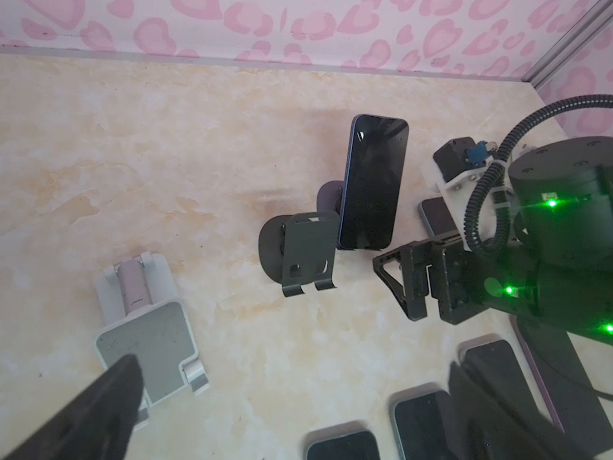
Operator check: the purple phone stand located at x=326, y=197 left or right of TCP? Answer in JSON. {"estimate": "right"}
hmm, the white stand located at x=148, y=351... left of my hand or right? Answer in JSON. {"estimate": "left"}
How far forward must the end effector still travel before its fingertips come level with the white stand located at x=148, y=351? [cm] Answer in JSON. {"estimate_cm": 11.2}
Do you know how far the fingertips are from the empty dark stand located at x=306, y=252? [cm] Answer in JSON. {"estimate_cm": 23.4}
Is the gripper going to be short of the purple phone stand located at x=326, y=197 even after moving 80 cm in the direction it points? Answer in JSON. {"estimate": false}
